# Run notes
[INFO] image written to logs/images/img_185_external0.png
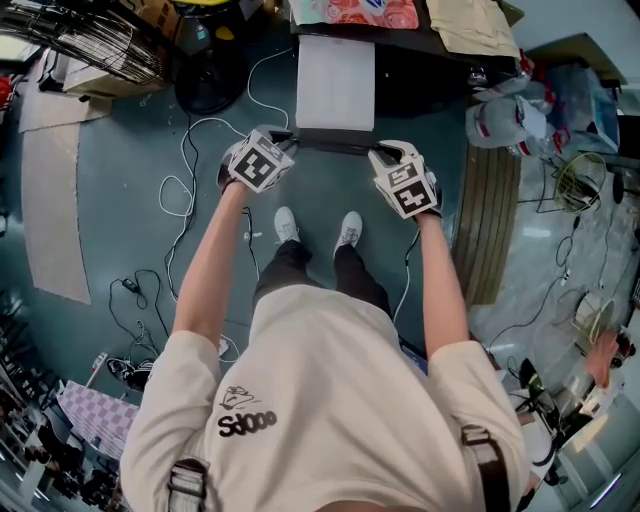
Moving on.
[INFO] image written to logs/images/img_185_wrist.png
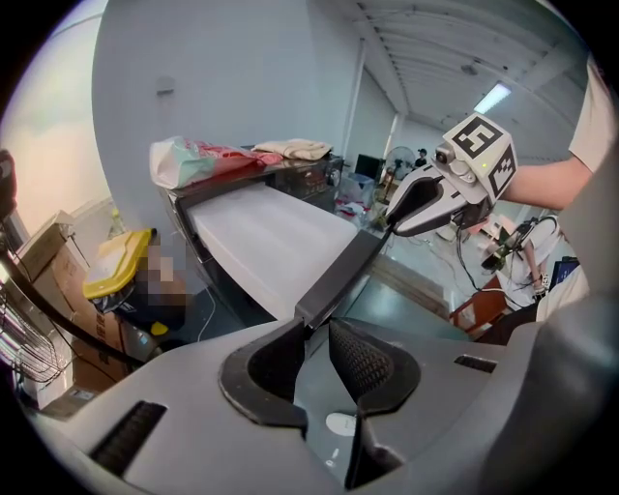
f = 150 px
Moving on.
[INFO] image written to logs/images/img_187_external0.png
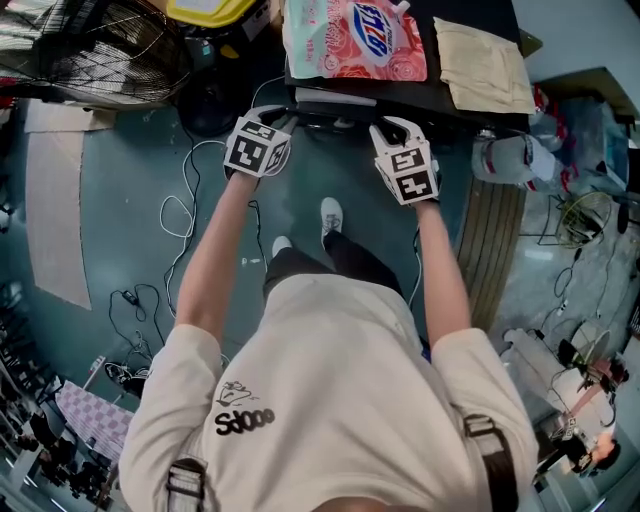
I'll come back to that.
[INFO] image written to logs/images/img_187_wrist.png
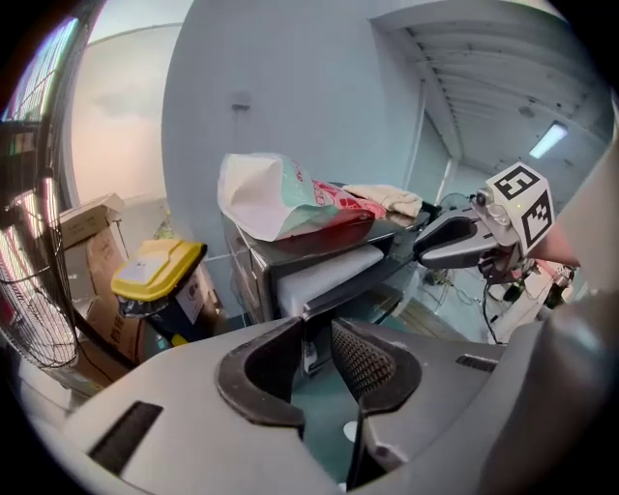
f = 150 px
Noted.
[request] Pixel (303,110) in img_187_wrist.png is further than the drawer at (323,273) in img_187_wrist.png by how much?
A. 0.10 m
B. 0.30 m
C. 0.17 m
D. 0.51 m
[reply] D
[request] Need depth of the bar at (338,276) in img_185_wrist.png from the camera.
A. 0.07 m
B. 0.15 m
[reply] B
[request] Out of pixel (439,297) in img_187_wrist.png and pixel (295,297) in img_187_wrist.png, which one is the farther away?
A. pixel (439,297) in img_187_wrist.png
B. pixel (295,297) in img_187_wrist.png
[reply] A
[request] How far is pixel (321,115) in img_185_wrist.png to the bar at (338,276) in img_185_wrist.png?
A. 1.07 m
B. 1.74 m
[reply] B
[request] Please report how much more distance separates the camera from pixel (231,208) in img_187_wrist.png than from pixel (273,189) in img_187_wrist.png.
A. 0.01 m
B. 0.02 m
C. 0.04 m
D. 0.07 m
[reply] C
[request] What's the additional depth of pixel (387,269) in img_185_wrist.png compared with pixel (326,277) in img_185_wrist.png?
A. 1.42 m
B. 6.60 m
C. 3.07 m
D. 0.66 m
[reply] A
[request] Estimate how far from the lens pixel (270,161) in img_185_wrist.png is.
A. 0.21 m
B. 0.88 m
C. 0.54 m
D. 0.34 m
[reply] D
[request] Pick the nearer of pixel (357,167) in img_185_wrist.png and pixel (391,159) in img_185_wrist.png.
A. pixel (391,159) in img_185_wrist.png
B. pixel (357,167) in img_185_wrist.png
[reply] B
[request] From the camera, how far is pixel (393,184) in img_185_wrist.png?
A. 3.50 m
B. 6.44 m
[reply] A
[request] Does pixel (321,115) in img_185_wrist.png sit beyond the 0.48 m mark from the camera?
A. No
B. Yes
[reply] B
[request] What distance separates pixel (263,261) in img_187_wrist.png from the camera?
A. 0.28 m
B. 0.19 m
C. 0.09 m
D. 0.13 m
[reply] D
